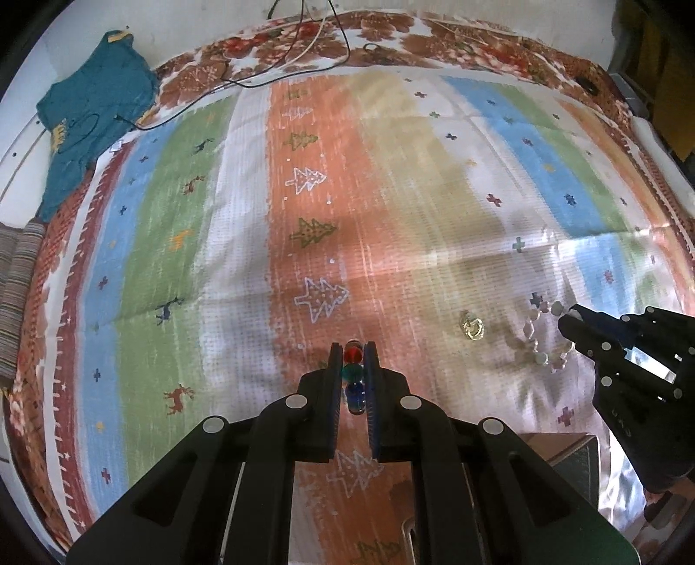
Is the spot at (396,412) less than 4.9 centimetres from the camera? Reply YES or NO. NO
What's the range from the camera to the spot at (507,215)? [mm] 239 millimetres
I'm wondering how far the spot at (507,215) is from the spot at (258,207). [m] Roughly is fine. 0.26 metres
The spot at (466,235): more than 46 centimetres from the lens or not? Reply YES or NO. NO
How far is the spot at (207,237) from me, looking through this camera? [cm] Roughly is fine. 24 centimetres
